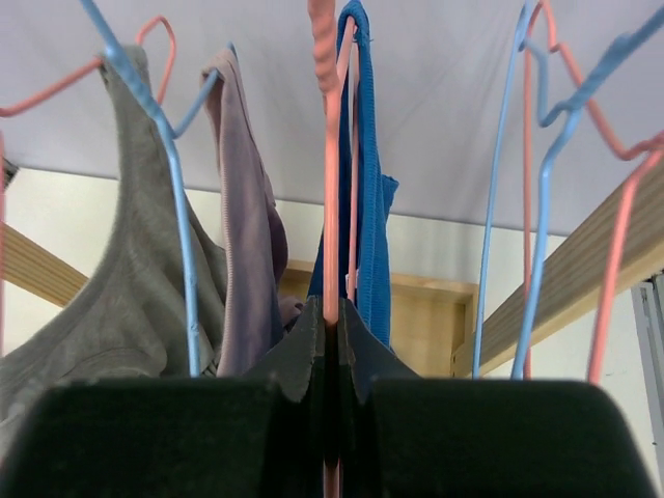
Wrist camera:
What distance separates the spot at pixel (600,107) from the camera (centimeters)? about 44.2 centimeters
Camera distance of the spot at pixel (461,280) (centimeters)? about 64.5 centimeters
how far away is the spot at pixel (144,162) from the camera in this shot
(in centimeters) about 30.9 centimeters
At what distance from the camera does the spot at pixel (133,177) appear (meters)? about 0.292 meters
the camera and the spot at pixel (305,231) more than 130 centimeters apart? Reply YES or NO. NO
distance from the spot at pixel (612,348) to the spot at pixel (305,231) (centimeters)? about 50.2 centimeters
